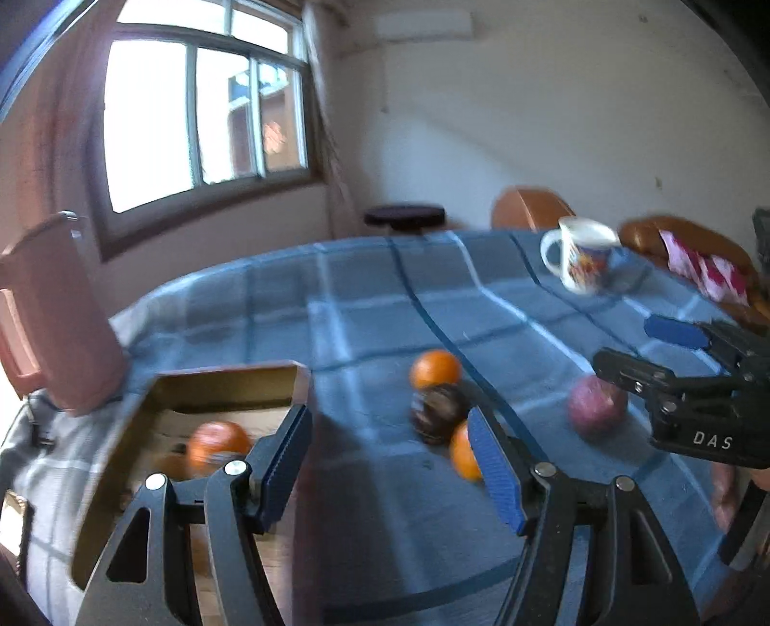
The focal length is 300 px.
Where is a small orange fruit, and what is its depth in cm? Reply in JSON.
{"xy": [437, 366], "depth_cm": 22.3}
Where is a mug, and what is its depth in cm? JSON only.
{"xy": [589, 242], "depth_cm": 33.0}
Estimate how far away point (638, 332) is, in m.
0.279
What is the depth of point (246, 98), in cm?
123.3
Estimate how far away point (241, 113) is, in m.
1.257
